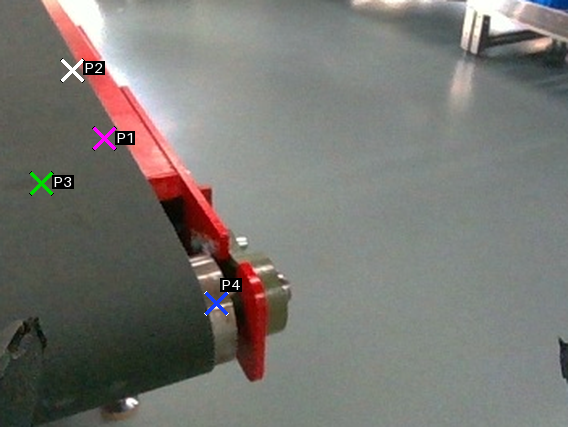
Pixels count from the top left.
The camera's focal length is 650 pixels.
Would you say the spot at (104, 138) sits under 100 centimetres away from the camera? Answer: yes
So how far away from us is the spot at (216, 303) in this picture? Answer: 46.9 centimetres
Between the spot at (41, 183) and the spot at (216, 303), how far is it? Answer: 21.1 centimetres
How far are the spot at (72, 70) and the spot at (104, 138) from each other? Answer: 20.9 centimetres
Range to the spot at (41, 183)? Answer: 56.2 centimetres
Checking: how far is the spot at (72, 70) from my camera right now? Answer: 79.7 centimetres
